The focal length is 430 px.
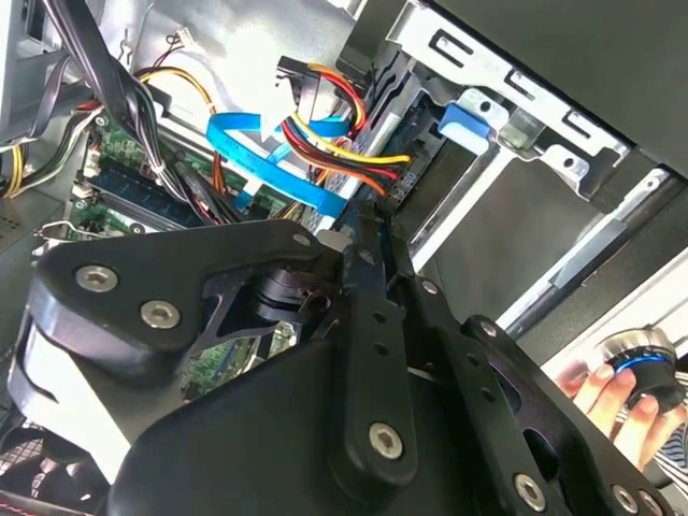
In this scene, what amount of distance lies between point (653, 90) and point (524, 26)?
0.042 meters

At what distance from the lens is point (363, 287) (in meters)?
0.106

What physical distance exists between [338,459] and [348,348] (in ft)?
0.069

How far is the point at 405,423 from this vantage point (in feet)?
0.221

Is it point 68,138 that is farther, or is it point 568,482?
point 68,138

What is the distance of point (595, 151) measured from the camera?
0.130m

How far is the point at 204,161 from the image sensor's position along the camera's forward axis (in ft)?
1.011

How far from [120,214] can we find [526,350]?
0.972 feet

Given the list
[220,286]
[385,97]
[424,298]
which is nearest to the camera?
[220,286]

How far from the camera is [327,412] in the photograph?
7.0 cm

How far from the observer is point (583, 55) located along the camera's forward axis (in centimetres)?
11.2

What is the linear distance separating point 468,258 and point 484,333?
153 millimetres

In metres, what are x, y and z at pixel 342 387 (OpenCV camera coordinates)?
(0.000, 0.022, 0.070)

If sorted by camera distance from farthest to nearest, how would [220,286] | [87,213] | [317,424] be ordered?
[87,213] > [220,286] > [317,424]

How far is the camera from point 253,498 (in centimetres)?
5.4

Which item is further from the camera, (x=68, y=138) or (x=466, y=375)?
(x=68, y=138)

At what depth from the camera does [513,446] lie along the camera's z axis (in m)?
0.073

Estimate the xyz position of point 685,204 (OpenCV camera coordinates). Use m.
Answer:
(0.108, -0.016, 0.133)

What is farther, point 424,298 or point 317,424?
point 424,298

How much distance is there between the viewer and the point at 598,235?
0.483 feet

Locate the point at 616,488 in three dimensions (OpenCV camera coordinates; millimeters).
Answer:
(51, 43, 78)

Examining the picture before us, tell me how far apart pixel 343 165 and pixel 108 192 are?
21.3cm
